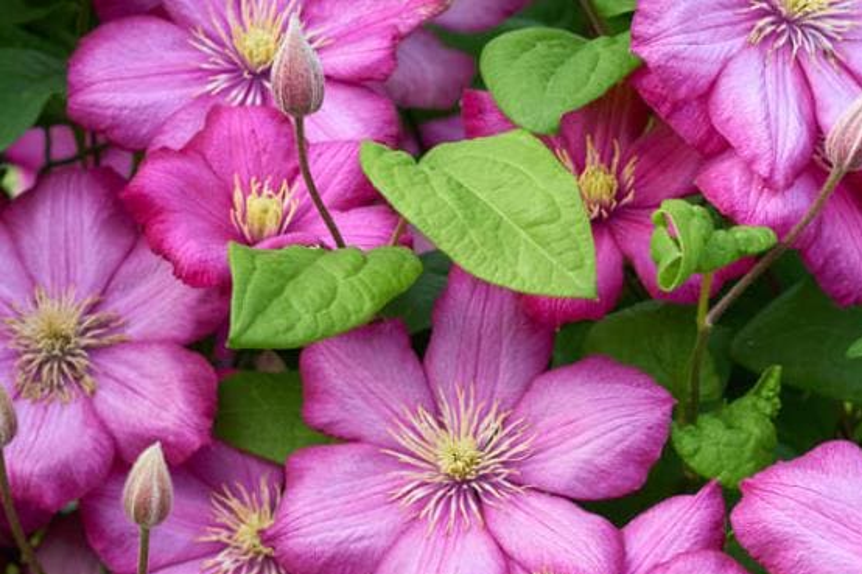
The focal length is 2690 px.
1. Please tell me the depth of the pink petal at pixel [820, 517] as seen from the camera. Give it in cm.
86.8 centimetres.
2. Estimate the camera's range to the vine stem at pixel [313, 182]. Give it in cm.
89.8 centimetres.
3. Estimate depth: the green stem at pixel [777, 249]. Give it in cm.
87.9 centimetres.
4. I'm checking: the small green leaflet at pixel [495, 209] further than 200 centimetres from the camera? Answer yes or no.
No.
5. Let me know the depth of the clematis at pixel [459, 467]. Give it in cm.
91.0 centimetres.
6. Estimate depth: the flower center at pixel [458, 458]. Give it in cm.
91.3 centimetres.
